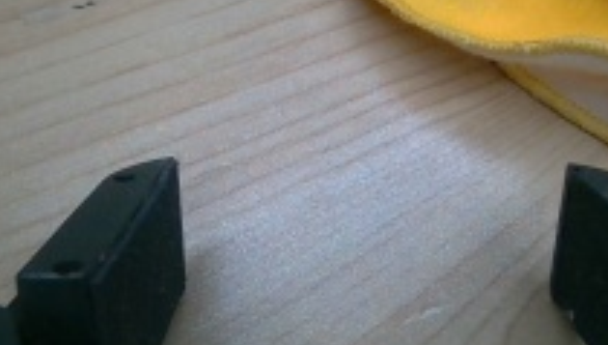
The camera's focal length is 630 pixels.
Measured from the camera, point (91, 62) is 13.0cm away.
The camera sees point (10, 163) at a depth of 11.8cm.
From the lens, point (195, 294) is about 10.6cm away.
The estimated distance from point (456, 120) to point (409, 166) is 1.4cm.
The picture puts point (377, 311) at a depth of 10.5cm.
Point (172, 42) is at a depth of 13.3cm.
